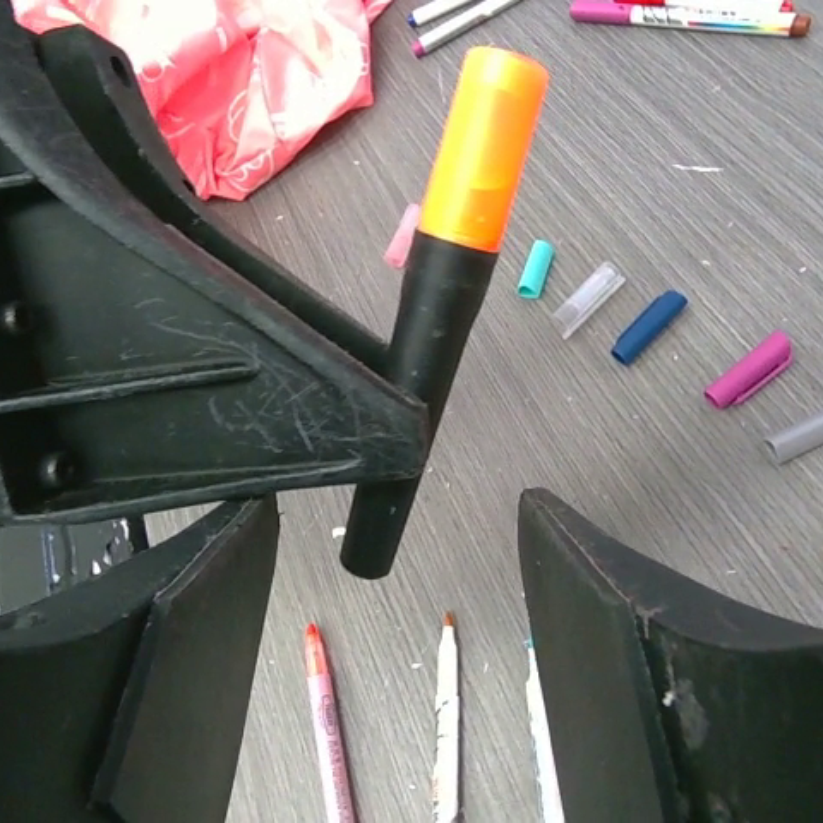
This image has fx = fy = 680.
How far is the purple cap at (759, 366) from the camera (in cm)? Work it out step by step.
True size: about 4.2 cm
Opposite edges: (714, 404), (789, 342)
Size in pixels = sqrt((789 - 714)^2 + (404 - 342)^2) = 97 px
Distance from the camera = focal length * true size / size in pixels = 680 * 4.2 / 97 = 29.4 cm
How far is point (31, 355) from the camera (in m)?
0.126
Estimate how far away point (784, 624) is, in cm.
7.3
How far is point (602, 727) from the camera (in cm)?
8.5
